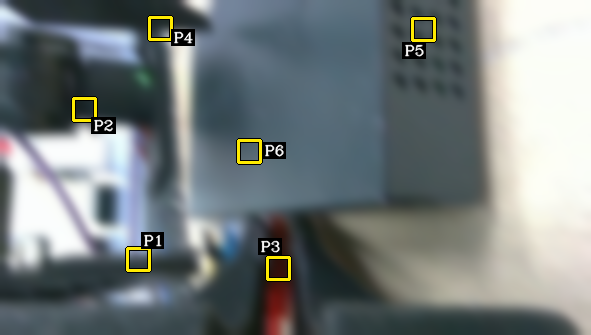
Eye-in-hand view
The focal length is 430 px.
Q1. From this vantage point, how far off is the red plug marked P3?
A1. 10.0cm

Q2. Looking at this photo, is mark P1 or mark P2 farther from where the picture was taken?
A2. mark P2

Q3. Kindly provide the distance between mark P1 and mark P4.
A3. 8.8cm

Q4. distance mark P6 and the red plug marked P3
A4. 5.4cm

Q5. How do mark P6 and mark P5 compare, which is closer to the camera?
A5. mark P5

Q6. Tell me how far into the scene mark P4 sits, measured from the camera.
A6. 16.7cm

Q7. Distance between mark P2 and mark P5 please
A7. 36.4cm

